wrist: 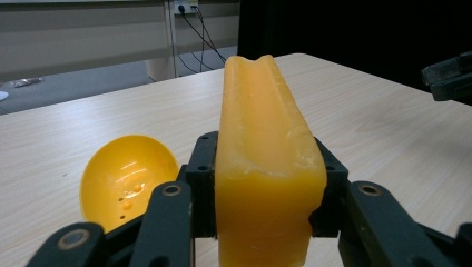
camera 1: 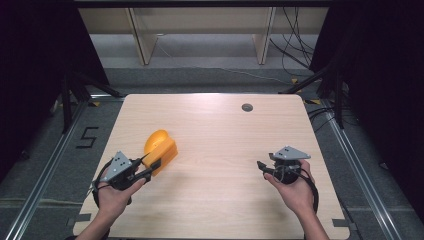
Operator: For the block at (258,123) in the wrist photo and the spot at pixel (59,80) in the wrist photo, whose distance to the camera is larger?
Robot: The spot at pixel (59,80) in the wrist photo.
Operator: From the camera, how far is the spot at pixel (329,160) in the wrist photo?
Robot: 81 mm.
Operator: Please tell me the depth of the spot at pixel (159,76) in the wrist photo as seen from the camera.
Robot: 2023 mm.
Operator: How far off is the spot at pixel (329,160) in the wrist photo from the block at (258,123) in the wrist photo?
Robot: 27 mm.
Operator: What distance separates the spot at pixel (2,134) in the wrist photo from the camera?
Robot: 330 mm.
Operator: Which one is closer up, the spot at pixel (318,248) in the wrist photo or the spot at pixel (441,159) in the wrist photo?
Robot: The spot at pixel (318,248) in the wrist photo.
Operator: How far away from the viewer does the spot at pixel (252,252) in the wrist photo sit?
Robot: 78 mm.
